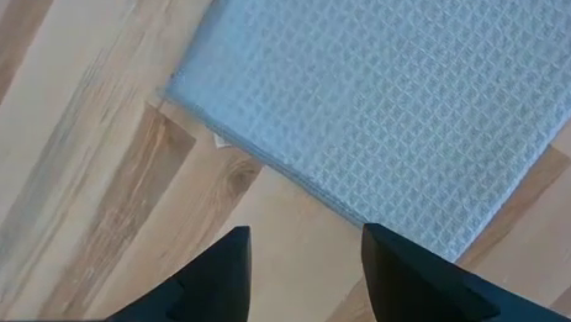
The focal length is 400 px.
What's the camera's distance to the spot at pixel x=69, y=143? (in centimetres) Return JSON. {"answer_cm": 26.2}
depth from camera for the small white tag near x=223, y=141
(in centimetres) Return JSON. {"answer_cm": 24.6}
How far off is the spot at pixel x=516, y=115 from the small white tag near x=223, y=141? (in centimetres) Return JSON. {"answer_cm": 16.4}
